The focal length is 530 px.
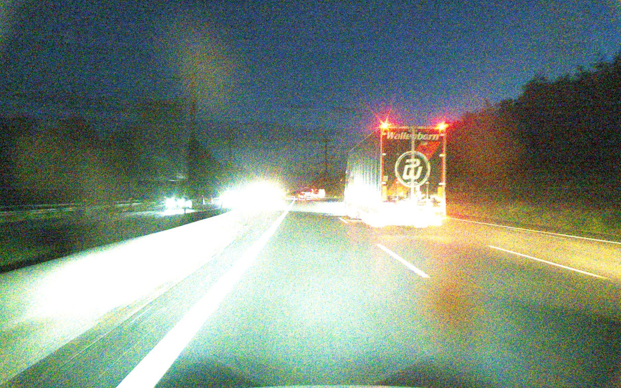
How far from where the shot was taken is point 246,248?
585 inches

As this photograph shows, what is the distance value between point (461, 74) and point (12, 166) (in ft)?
155

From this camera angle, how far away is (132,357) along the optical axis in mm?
4855

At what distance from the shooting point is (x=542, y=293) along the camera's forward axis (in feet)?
27.9

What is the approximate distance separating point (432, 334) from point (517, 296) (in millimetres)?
2976

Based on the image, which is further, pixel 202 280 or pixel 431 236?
pixel 431 236

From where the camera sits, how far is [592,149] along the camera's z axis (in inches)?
1505

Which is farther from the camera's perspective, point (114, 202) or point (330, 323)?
point (114, 202)

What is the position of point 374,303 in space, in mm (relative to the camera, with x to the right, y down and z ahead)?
(913, 1474, 7471)

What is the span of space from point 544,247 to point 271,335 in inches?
523

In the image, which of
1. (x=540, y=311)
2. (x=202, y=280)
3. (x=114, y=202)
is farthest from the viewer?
(x=114, y=202)

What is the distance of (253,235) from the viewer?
19.4 metres

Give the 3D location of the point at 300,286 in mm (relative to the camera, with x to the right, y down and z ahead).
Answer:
(-161, 1457, 8768)

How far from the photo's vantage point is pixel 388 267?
11.1 metres

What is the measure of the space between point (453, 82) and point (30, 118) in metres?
60.9

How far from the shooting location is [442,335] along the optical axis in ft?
19.0

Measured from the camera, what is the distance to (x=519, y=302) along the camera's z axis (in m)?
7.64

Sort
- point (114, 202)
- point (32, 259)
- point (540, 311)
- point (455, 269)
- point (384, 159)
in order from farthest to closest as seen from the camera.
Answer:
point (114, 202), point (384, 159), point (455, 269), point (540, 311), point (32, 259)

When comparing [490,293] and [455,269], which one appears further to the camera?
[455,269]

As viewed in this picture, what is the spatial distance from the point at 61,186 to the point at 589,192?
5061 cm

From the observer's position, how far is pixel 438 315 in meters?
6.73

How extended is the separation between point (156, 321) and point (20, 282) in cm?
187

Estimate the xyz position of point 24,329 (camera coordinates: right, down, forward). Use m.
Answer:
(-2.51, 1.14, 4.67)
